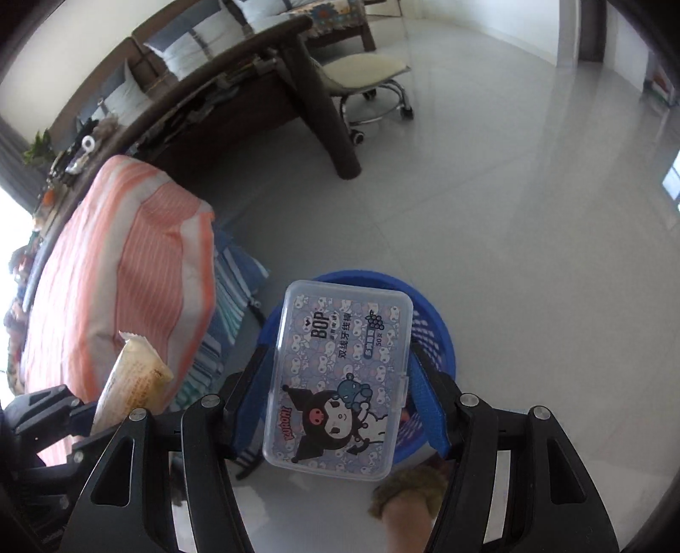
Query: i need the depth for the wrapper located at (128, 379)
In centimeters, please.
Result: approximately 9.7 centimetres
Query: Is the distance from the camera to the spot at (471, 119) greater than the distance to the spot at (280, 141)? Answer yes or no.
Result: no
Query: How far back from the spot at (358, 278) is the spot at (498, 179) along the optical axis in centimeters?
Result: approximately 26.1 centimetres
